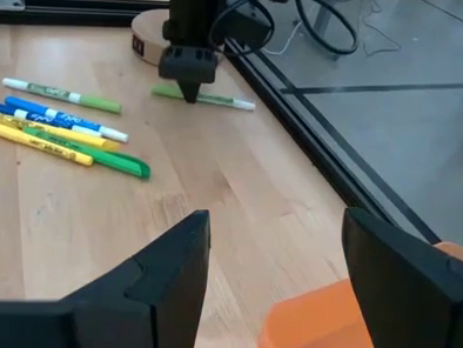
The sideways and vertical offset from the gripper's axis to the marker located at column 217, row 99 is 4 cm left and 5 cm down.
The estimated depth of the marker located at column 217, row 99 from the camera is 49 cm.
